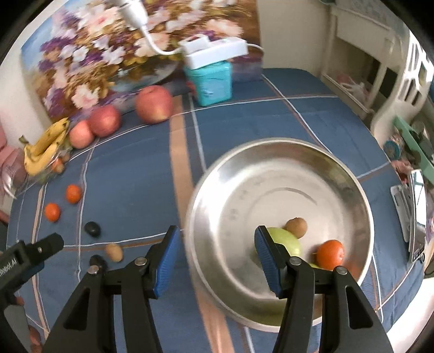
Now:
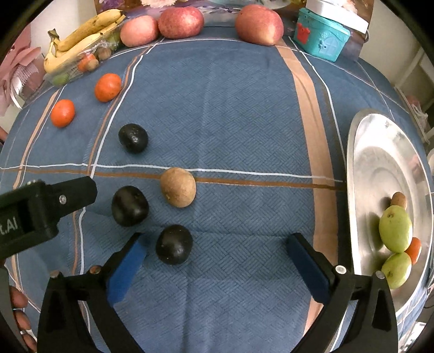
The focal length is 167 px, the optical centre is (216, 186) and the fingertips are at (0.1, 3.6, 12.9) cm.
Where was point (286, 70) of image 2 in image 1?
[167, 148]
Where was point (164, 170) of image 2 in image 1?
[109, 244]
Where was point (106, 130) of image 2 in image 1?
[80, 223]
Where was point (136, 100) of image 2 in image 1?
[90, 201]
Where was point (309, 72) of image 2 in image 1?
[188, 137]
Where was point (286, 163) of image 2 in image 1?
[165, 226]
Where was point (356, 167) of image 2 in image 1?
[227, 208]
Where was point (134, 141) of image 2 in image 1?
[92, 232]
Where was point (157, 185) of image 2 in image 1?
[104, 252]
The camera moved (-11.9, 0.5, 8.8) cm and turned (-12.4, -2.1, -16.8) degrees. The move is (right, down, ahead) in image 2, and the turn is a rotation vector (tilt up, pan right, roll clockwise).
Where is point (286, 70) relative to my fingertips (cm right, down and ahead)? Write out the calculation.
Same point in image 1: (167, 148)
Lens distortion: too large to triangulate
Estimated depth ~ 14.8 cm
Right of the camera ~ 8.3 cm
Down from the camera ~ -13.7 cm
Offset = (right, down, depth) - fingertips = (8.3, -13.7, 14.8) - (0.1, 3.6, 12.9) = (8.2, -17.3, 1.9) cm
Is that point where the fingertips would close? no
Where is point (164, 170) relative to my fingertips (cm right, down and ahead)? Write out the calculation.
Same point in image 1: (109, 244)
Lens distortion: too large to triangulate
Estimated depth ~ 12.1 cm
Right of the camera = (x - centre x) * depth / focal length = (164 - 216) * 12.1 / 167 = -3.8 cm
Down from the camera = (y - centre y) * depth / focal length = (170 - 186) * 12.1 / 167 = -1.2 cm
Offset = (right, down, depth) - fingertips = (-3.8, -1.2, 12.1) - (0.1, 3.6, 12.9) = (-3.9, -4.8, -0.8) cm
Is that point where the fingertips would close? no
